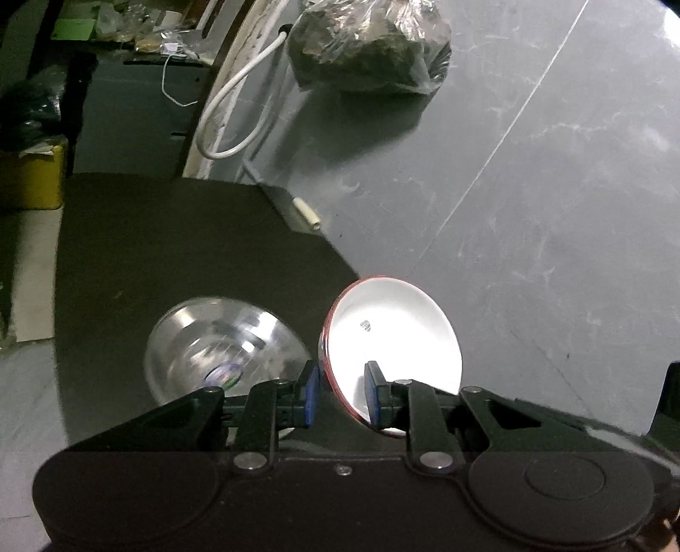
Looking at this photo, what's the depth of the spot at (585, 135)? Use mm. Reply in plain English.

Measured from the camera, the spot at (585, 135) is 289 millimetres away.

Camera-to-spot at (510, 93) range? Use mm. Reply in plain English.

The distance from the camera to the spot at (510, 93) is 349 millimetres.

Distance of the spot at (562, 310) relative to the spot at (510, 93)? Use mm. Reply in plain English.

The Euclidean distance from the spot at (510, 93) to the spot at (562, 310) measures 315 millimetres.

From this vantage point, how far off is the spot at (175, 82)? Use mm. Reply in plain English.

The estimated depth of the spot at (175, 82) from the camera is 806 millimetres.

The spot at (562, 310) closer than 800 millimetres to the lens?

yep

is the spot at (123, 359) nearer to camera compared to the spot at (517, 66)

yep

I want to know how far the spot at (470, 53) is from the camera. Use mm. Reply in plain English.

In this image, the depth of the spot at (470, 53) is roughly 373 millimetres.

